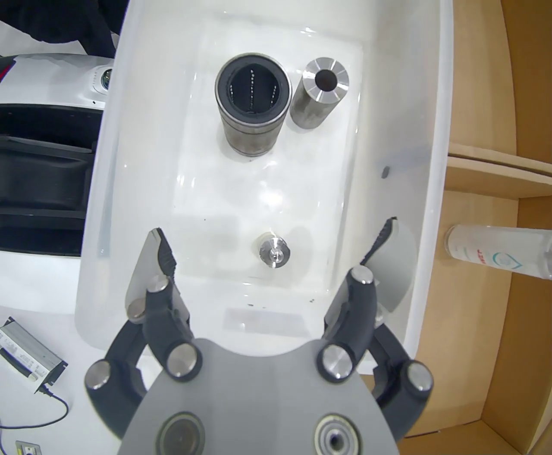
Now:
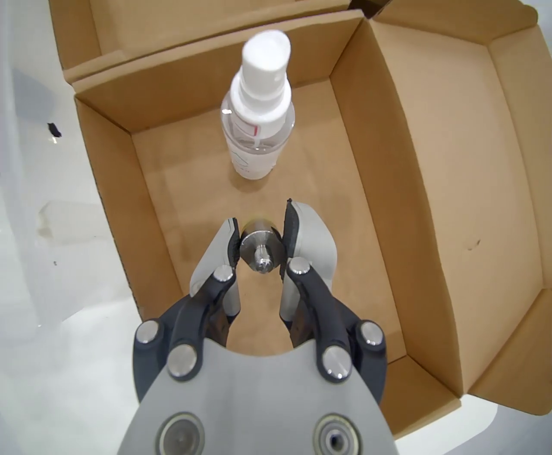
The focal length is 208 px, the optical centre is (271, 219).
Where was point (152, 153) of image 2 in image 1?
hidden
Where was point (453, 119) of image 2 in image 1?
out of view
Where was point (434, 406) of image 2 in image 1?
out of view
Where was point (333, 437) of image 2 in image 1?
on the gripper
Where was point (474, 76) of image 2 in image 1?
out of view
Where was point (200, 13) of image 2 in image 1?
[460, 106]
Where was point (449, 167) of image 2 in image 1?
out of view
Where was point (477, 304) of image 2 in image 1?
out of view
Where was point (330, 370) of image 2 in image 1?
on the gripper
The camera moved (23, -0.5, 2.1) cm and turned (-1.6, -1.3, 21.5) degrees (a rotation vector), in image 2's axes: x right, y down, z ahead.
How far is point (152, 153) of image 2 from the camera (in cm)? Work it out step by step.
Match in image 1: hidden, so can't triangulate
Depth by eye ≈ 18.9 cm
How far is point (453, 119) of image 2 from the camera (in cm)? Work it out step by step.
Match in image 1: out of view, so can't triangulate
Depth by eye ≈ 16.2 cm
